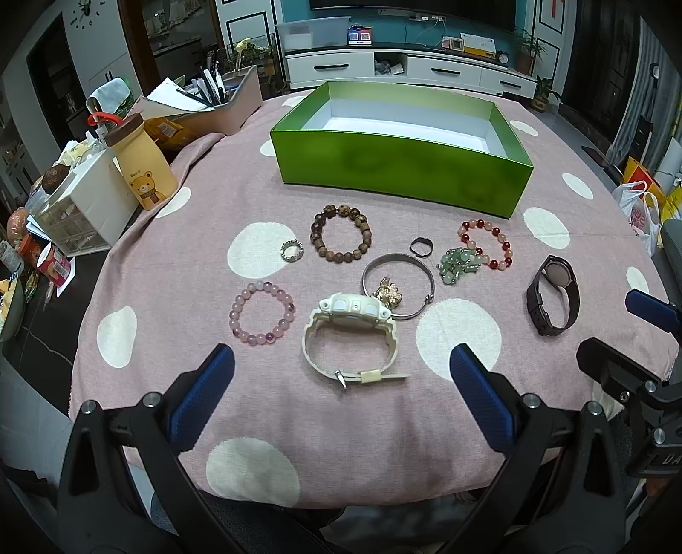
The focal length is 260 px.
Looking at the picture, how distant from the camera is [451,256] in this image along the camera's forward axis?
0.213m

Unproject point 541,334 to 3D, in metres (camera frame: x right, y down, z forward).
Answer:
(0.174, 0.056, 0.174)

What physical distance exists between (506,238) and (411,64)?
1838 mm

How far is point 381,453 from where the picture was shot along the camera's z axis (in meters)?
0.141

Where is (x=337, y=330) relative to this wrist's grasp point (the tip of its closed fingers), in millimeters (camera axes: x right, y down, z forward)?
(-2, 11, 65)

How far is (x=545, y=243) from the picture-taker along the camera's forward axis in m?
0.228

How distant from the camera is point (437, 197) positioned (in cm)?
26.0

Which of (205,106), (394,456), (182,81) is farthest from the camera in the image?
(182,81)

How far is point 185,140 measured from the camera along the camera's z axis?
1.238 ft

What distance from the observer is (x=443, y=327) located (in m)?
0.190

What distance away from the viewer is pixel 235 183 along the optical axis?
1.032ft

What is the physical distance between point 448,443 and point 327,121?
459 millimetres

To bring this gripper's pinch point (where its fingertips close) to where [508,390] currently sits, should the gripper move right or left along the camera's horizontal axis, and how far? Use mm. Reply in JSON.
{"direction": "right", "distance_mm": 58}

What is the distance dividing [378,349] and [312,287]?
0.076 m

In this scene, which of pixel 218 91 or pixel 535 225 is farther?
pixel 218 91

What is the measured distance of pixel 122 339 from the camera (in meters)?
0.192

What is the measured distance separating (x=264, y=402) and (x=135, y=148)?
0.345 metres

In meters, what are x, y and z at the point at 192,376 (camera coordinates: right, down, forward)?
(-0.054, 0.039, 0.079)

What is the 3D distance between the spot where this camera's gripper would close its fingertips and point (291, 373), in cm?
7.2

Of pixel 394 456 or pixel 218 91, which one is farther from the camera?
pixel 218 91

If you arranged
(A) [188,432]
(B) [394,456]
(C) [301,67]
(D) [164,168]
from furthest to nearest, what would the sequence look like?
(C) [301,67] → (D) [164,168] → (B) [394,456] → (A) [188,432]

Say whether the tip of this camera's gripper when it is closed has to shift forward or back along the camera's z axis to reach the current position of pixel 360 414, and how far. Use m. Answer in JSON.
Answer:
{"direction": "forward", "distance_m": 0.028}

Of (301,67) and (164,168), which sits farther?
(301,67)

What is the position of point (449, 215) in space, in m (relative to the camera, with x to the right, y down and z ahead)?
(0.114, -0.058, 0.256)

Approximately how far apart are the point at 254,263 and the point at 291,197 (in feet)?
0.309

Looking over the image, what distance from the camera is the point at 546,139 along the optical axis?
0.381m

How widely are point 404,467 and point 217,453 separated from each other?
0.438 feet
